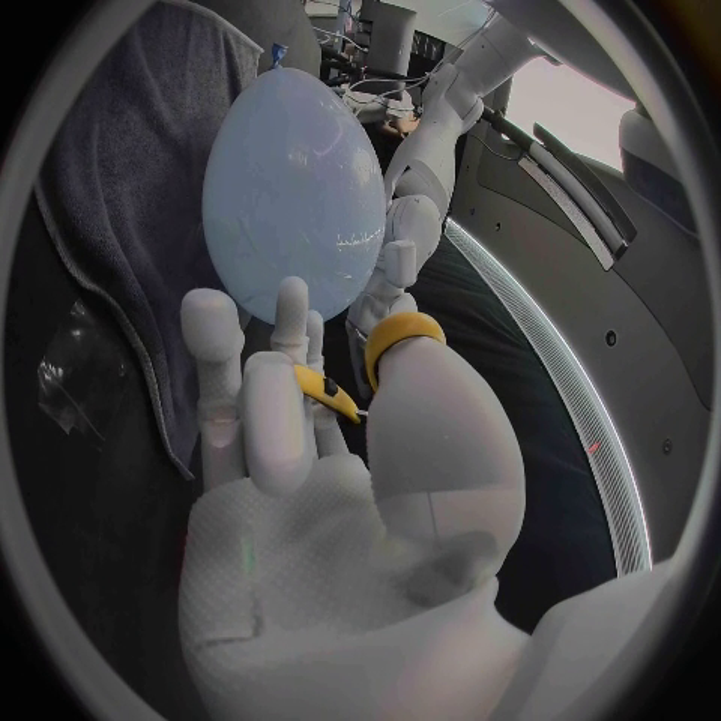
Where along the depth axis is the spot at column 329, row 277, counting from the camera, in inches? Roughly 5.9 inches from the viewpoint.
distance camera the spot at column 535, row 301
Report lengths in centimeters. Its depth is about 119.0 centimeters.
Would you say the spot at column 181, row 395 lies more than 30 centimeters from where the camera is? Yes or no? no
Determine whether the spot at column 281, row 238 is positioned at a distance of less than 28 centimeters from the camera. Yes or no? yes
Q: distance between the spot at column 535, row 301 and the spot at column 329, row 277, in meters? About 1.801 meters, straight-line.
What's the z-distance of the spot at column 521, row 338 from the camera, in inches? The spot at column 521, row 338 sits about 49.8 inches away.
